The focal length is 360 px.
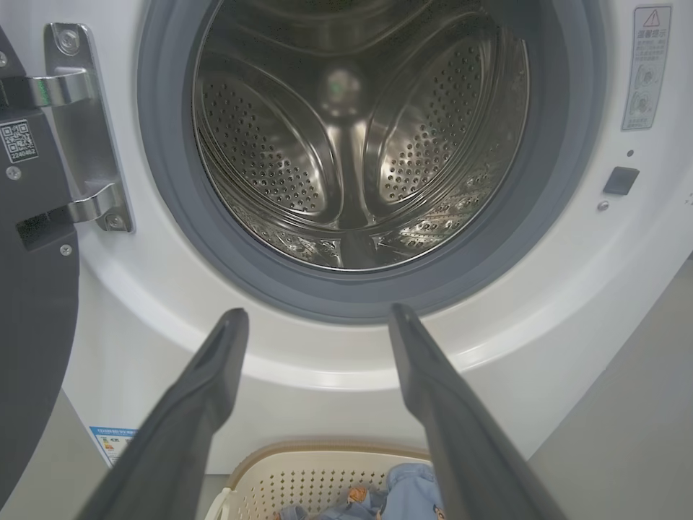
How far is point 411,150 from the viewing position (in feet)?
1.880

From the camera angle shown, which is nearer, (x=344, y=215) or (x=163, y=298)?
(x=163, y=298)

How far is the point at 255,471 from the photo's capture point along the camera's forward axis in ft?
1.291

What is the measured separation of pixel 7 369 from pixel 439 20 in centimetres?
56.8

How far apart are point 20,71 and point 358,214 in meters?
0.514

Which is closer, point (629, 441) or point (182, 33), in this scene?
point (182, 33)

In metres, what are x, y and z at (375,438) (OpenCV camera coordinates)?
(0.035, 0.214, 0.437)

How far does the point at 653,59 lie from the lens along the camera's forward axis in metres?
0.231

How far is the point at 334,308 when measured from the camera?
0.341 metres

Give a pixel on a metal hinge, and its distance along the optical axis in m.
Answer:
[84, 137], 0.213 m

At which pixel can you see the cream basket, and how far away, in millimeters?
(299,484), 431 millimeters

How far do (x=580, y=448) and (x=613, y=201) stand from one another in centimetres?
50.4

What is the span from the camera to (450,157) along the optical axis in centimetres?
57.0

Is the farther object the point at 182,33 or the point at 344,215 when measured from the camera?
the point at 344,215

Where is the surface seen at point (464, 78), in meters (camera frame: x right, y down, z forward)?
(0.166, -0.256, 0.504)

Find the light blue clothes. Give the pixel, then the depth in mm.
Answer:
(408, 491), 383 mm

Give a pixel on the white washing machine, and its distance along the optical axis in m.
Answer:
[660, 238], 0.300 m

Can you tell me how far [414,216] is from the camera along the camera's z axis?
624mm

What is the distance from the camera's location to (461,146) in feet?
1.827

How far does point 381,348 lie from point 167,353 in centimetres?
20.8

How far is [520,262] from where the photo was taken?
327 millimetres
